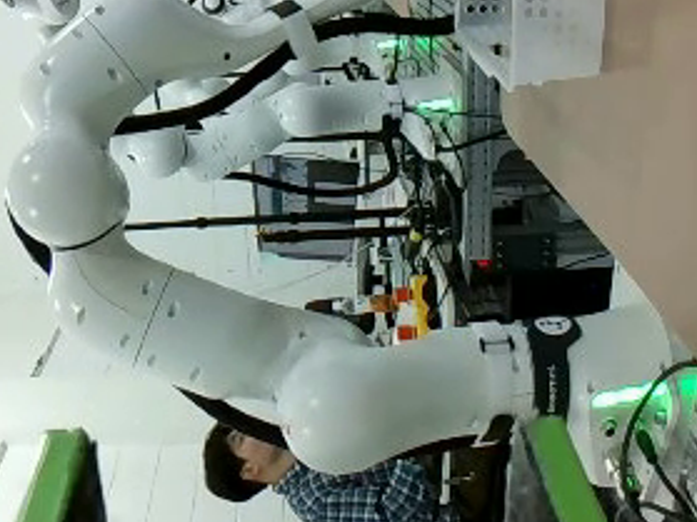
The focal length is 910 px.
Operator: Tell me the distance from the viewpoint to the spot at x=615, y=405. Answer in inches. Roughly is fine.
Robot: About 34 in.
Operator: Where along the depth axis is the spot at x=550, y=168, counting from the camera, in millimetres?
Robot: I'd estimate 826 mm.
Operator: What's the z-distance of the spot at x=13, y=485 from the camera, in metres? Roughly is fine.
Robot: Roughly 3.65 m from the viewpoint.
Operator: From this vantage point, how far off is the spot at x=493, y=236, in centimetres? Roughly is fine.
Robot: It's about 204 cm away.
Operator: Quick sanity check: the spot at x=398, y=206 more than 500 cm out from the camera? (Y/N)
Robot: N
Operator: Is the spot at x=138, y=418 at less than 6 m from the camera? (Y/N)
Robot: Y
